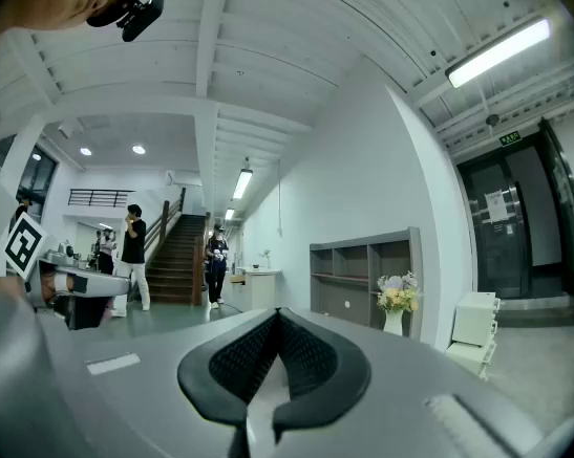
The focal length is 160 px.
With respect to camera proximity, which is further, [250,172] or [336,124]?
[250,172]

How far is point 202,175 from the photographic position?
2570 mm

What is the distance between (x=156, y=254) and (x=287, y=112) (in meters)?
4.117

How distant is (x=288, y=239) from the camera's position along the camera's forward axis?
2065 mm

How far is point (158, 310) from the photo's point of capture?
1837 mm

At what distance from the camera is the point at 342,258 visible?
1124 millimetres

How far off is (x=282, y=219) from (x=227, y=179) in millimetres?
1770

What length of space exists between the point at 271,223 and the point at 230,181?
1.461 meters

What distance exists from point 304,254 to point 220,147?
202.3 centimetres

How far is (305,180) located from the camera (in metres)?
1.763

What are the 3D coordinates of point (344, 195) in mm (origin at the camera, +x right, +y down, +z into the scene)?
(458, -266, 1210)

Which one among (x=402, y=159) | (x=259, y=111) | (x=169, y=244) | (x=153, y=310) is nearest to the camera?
(x=402, y=159)

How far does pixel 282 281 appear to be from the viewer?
2115mm

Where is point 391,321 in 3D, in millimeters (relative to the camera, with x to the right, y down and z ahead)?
(439, 379, 537)

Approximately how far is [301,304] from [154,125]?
361.2 centimetres

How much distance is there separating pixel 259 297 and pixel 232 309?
0.949 m

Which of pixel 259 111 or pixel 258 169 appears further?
pixel 258 169

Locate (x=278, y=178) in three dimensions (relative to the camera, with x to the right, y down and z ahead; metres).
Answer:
(-0.132, -0.821, 2.507)

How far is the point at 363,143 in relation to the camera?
3.393 feet

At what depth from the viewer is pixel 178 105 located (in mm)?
1130

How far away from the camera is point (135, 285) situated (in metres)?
2.208

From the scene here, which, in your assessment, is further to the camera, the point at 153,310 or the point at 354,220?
the point at 153,310

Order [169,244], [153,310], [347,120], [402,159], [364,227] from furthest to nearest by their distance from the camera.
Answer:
[169,244] > [153,310] > [347,120] > [364,227] > [402,159]
